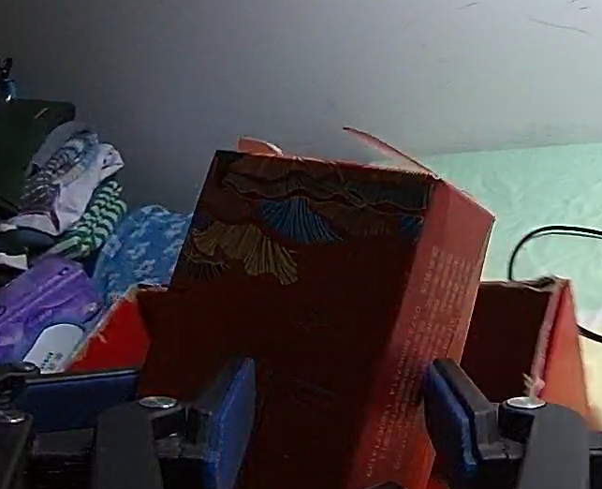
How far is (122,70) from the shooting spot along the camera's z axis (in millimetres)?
938

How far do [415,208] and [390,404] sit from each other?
39 millimetres

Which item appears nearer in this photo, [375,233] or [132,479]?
[132,479]

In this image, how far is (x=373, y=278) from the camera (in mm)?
136

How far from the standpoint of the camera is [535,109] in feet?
2.256

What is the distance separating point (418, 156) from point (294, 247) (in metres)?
0.667

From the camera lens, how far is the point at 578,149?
0.672 meters

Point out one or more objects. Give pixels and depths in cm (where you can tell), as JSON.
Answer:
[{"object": "purple pack", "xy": [34, 307], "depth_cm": 74.1}, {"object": "tall dark-red box", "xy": [333, 307], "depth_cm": 14.1}, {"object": "open red carton", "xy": [539, 335]}]

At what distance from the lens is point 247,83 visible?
849mm

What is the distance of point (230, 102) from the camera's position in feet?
2.894

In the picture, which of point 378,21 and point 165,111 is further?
point 165,111

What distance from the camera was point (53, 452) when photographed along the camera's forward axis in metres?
0.091

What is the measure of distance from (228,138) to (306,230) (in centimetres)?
79.1

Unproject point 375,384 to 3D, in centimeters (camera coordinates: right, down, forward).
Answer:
(1.4, 2.7, 13.3)

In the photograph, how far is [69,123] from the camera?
0.893 meters

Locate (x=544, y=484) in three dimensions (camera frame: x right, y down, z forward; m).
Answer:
(0.028, 0.028, 0.074)

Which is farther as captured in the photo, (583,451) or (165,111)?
(165,111)

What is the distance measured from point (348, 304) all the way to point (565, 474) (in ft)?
0.223
